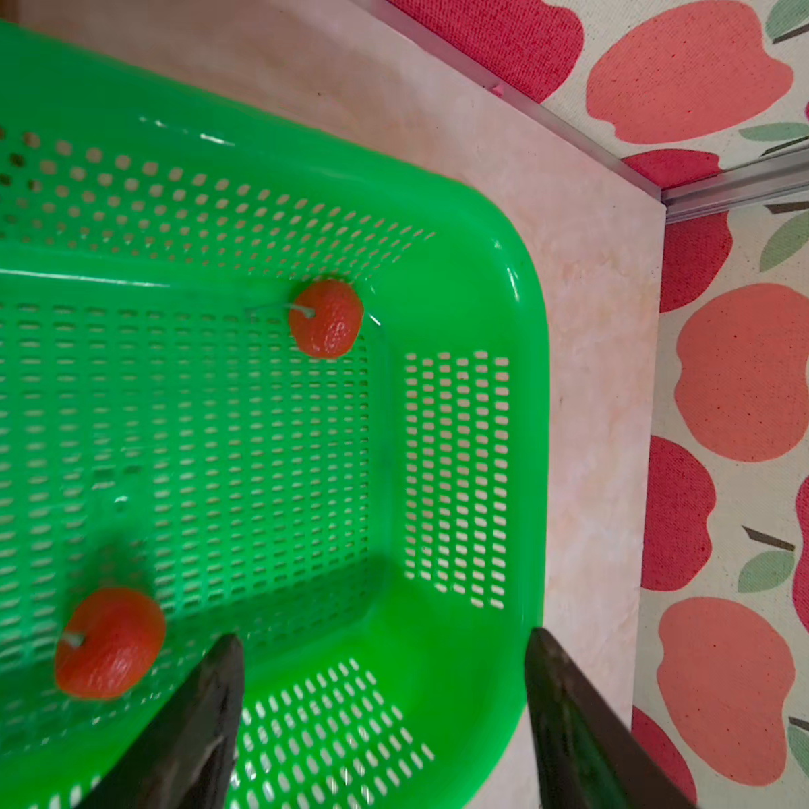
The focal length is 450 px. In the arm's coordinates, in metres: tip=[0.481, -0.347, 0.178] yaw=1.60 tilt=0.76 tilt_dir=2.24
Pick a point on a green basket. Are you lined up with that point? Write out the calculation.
Green basket: at (32, 411)
Going straight down, the gripper lands at: (185, 498)
Offset right in the picture ≈ -0.057 m
Offset up in the picture ≈ 0.042 m
Picture right, in the arm's axes = (cos(yaw), sin(yaw)) = (cos(1.60), sin(1.60)) = (-0.029, 1.000)
Picture up, in the arm's axes = (-sin(yaw), cos(yaw)) = (-1.000, -0.029)
Move = offset right * picture right + offset up * picture up = -0.057 * (-0.029, 1.000) + 0.042 * (-1.000, -0.029) = (-0.040, -0.058) m
Target = tip + move = (0.481, -0.347) + (-0.040, -0.058) = (0.441, -0.405) m
Distance to move = sqrt((-0.040)^2 + (-0.058)^2) = 0.070 m
Lined up (within 0.02 m)? 0.070 >= 0.02, so no
